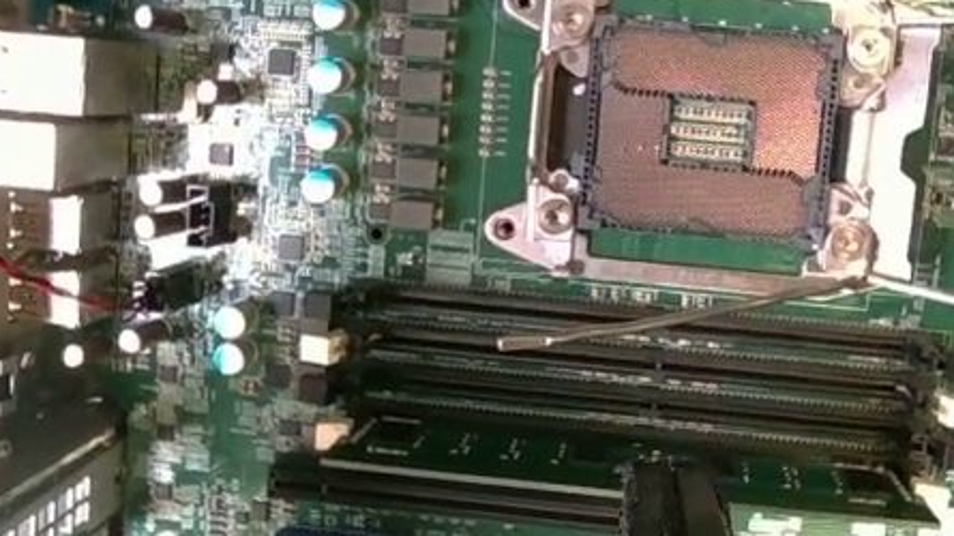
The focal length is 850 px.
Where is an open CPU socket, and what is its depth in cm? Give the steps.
Pixel: (689, 127)
Opposite edges: (533, 117), (903, 147)
Size in the image = √((903 − 533)² + (147 − 117)²) = 371 px
True size ≈ 8.6 cm
Depth = focal length × true size ÷ size in the image = 850 × 8.6 ÷ 371 = 19.7 cm
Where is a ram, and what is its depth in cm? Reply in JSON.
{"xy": [453, 459], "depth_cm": 18.9}
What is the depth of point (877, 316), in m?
0.206
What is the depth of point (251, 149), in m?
0.211
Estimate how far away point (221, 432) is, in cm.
21.8
